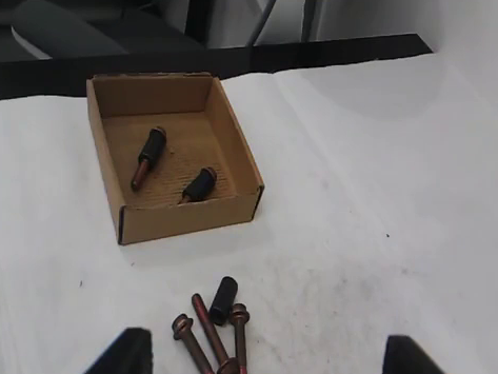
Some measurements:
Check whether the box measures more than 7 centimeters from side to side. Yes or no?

yes

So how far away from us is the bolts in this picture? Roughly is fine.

about 39 centimeters

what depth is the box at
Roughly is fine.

about 43 centimeters

